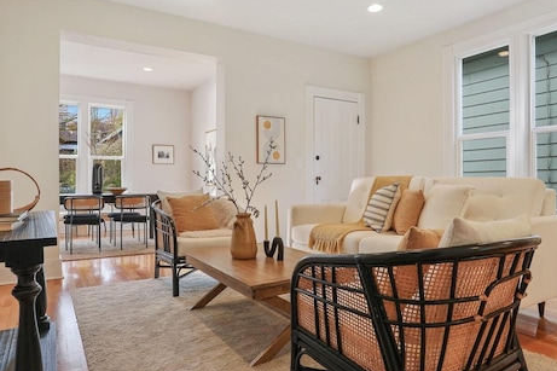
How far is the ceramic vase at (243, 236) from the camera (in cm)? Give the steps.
Edges: (243, 212), (243, 260)
True size ≈ 29.9 cm
Size in pixels = 260 − 212 = 48 px
Focal length ≈ 390 px
Depth = focal length × true size ÷ size in pixels = 390 × 29.9 ÷ 48 = 242.9 cm
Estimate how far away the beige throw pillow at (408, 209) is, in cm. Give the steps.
Edges: (415, 190), (399, 234)
True size ≈ 39.6 cm
Size in pixels = √((415 − 399)² + (234 − 190)²) = 47 px
Depth = focal length × true size ÷ size in pixels = 390 × 39.6 ÷ 47 = 328.6 cm
